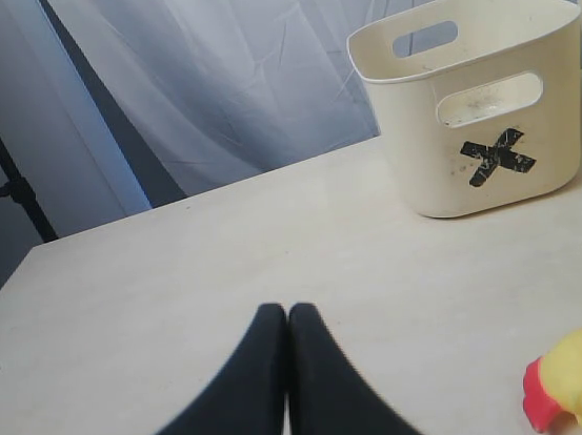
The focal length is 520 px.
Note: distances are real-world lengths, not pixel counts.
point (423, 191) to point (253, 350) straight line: 40 cm
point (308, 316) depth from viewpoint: 11 cm
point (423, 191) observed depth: 47 cm
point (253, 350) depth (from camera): 9 cm
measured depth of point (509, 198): 46 cm
